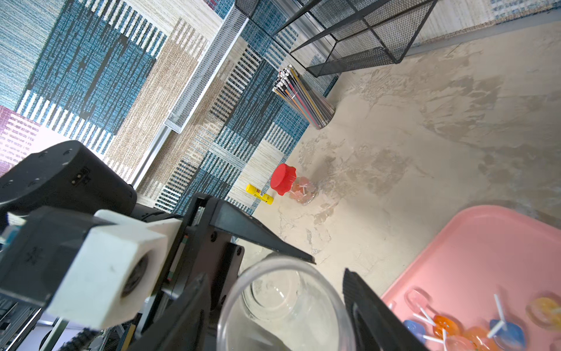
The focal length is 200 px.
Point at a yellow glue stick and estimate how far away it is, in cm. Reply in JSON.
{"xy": [256, 192], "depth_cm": 64.5}
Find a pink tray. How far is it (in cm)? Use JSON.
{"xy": [495, 251], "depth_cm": 20.6}
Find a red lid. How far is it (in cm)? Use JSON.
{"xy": [283, 178], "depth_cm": 45.2}
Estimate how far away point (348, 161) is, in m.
0.458
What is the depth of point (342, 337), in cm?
7.1
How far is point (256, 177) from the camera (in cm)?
79.9
